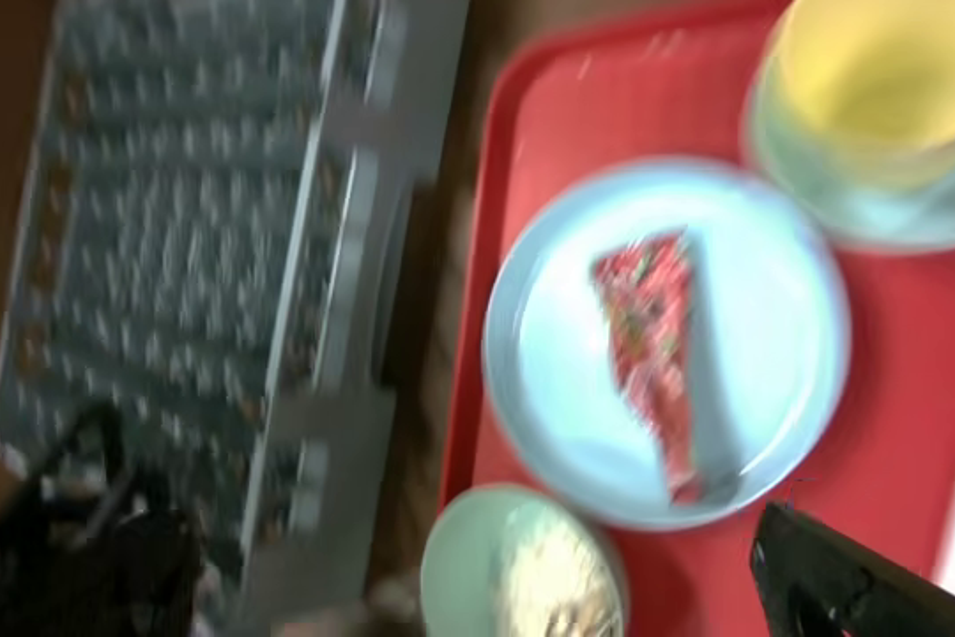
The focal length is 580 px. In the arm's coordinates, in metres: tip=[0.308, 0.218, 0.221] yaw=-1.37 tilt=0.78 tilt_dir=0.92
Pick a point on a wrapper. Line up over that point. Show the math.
Wrapper: pixel (651, 345)
Going straight down, the gripper lands at: (729, 441)
Error right in the image ~ -0.038 m
Error up in the image ~ 0.049 m
Image right, in the arm's axes = (cos(yaw), sin(yaw)) = (cos(-1.37), sin(-1.37)) = (0.199, -0.980)
Image up, in the arm's axes = (-sin(yaw), cos(yaw)) = (0.980, 0.199)
Move = error right * image right + error up * image up = -0.038 * (0.199, -0.980) + 0.049 * (0.980, 0.199) = (0.040, 0.047) m
Target = tip + move = (0.308, 0.218) + (0.040, 0.047) = (0.348, 0.265) m
Distance to move = sqrt(0.040**2 + 0.047**2) = 0.062 m
Already lined up (within 0.02 m)? 0.062 >= 0.02, so no
